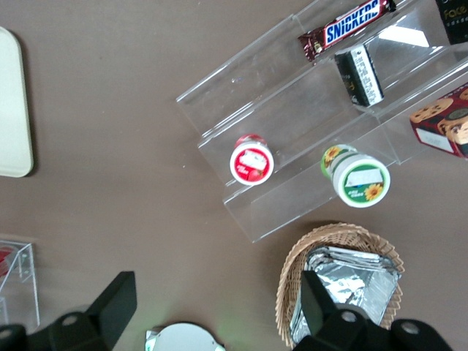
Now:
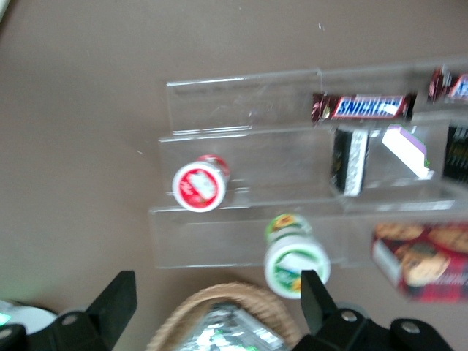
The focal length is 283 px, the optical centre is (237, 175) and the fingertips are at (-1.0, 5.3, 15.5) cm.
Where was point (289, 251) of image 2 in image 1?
[350, 171]
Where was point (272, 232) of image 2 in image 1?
[327, 167]
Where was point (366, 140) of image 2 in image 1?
[365, 50]
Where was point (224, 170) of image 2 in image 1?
[261, 140]
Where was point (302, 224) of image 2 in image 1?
[347, 148]
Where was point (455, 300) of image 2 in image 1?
out of view
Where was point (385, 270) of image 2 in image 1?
[436, 144]
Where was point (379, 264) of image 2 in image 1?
[429, 143]
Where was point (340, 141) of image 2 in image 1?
[343, 64]
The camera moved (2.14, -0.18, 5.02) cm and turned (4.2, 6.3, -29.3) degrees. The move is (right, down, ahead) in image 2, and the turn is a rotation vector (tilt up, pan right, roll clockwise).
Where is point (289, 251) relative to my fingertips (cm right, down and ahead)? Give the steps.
Match in image 1: (350, 171)
Lens distortion: small
With the camera's turn undone = (350, 171) rotated by (-4.2, -6.3, 29.3) degrees = (300, 237)
Shift in y = 237 - 251 = -14 px
Pixels from centre = 237 - 175 = 62 px
Depth = (focal length × move down - pixels from centre × move ahead) / shift = (283 × (-0.18) - 62 × 5.02) / (-14) = (-50.94 - 311.24) / (-14) = -362.18 / (-14) = 25.9 cm
Right of the camera = (x - centre x) × depth / focal length = (289 - 237) × 25.9 / 283 = 4.8 cm
Down from the camera = (y - centre y) × depth / focal length = (251 - 175) × 25.9 / 283 = 7.0 cm
Offset = (right, down, depth) - fingertips = (4.8, 7.0, 25.9) - (-1.0, 5.3, 15.5) = (5.8, 1.7, 10.4) cm
Between the fingers? no
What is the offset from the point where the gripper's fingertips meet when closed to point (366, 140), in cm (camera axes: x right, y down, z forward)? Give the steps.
Match in image 1: (365, 50)
Lens distortion: small
With the camera's turn undone = (365, 50) rotated by (-4.2, -6.3, 29.3) degrees = (364, 144)
Shift in y = 144 - 140 = 4 px, too small to triangulate
Depth ≈ 31.2 cm
Right of the camera ≈ 14.4 cm
Down from the camera ≈ -4.0 cm
Offset = (right, down, depth) - fingertips = (14.4, -4.0, 31.2) - (-1.0, 5.3, 15.5) = (15.4, -9.3, 15.7) cm
Between the fingers? no
